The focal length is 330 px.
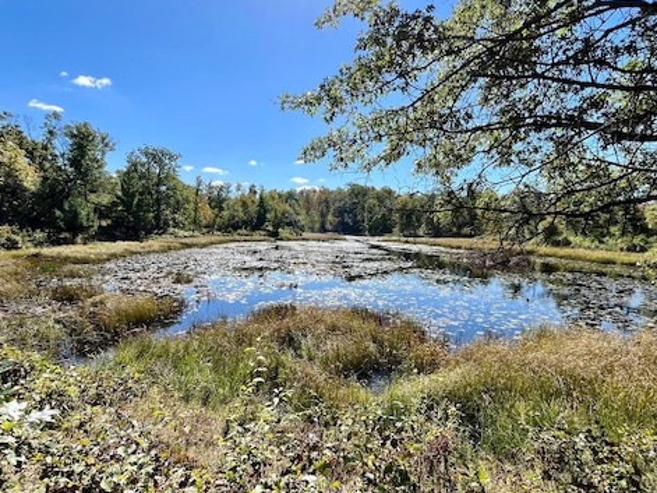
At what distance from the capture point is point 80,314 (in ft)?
32.4

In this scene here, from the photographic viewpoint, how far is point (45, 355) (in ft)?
21.9

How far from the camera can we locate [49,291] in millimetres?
12559

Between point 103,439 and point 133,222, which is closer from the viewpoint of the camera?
point 103,439

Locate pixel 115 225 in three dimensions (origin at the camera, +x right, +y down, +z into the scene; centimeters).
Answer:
(-2944, -277, 4523)

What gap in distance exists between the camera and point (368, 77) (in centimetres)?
344

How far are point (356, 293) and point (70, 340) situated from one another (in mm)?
10434

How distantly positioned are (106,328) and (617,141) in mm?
11277

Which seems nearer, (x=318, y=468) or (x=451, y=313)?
(x=318, y=468)

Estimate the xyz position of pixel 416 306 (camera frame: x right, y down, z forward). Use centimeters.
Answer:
(349, 243, 1324)

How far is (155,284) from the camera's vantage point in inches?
623

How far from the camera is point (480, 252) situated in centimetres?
374

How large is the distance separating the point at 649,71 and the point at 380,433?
4084 mm

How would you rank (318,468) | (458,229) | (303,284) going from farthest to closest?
1. (303,284)
2. (458,229)
3. (318,468)

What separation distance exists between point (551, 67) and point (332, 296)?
12141 millimetres

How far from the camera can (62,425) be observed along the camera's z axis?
3362 mm

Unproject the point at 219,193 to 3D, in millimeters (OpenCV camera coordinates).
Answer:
(-20981, -10019, 63556)

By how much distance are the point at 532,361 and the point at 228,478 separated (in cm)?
597

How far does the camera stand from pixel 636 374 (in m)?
5.47

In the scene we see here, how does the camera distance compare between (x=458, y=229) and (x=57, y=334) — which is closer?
(x=458, y=229)

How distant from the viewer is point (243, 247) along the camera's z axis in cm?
3972

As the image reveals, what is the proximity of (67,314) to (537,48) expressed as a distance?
40.6ft

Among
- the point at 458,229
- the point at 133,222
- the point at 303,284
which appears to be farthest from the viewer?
the point at 133,222
